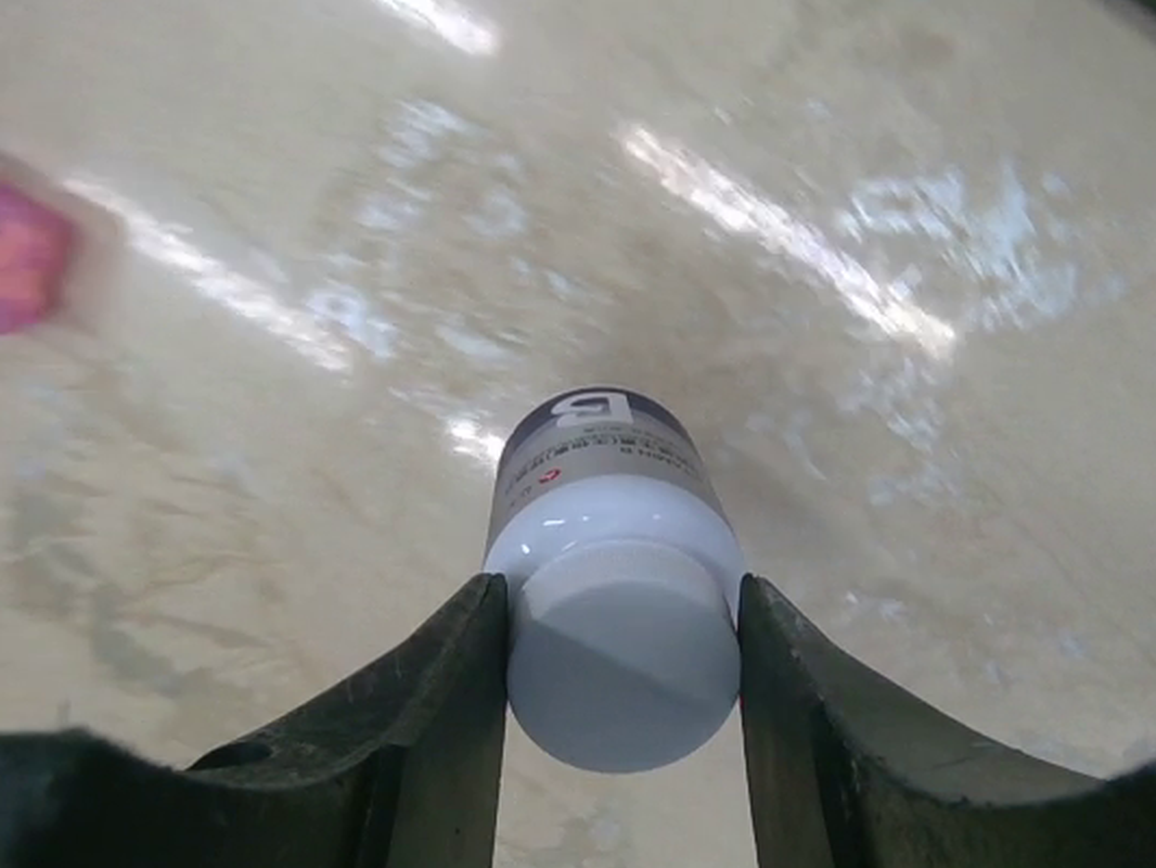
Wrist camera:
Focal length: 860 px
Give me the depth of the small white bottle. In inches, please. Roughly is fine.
6
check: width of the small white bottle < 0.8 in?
No.
